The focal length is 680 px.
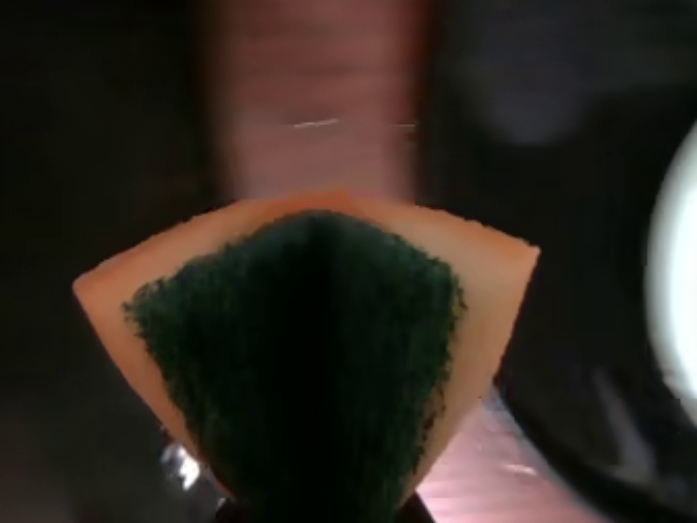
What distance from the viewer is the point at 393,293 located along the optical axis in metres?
0.074

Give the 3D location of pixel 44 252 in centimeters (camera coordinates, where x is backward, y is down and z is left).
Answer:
(-24.0, -0.3, 11.1)

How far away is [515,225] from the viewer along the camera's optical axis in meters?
0.263

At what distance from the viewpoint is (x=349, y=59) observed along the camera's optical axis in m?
0.248

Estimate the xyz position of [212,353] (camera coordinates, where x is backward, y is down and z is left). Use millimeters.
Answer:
(-72, 10, 15)

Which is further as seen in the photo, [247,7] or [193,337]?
[247,7]

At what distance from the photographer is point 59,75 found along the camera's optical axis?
23.2 centimetres

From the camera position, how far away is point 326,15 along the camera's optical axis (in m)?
0.244

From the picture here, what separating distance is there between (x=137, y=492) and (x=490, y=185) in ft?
0.587

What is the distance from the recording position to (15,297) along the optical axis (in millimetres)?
240

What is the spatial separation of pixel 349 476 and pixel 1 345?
0.214 meters

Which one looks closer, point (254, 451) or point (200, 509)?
point (254, 451)

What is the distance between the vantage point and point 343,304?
0.073 metres

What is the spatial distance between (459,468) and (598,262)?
9.9cm

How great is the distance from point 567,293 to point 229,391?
0.222 meters

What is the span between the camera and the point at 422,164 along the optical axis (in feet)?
0.836

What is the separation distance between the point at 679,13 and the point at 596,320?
0.406 ft

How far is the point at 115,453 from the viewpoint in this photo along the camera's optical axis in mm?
253

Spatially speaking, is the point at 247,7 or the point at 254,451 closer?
the point at 254,451

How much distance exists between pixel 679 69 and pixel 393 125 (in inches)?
4.56

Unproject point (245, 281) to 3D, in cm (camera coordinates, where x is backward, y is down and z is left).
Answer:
(-7.2, 0.2, 1.1)
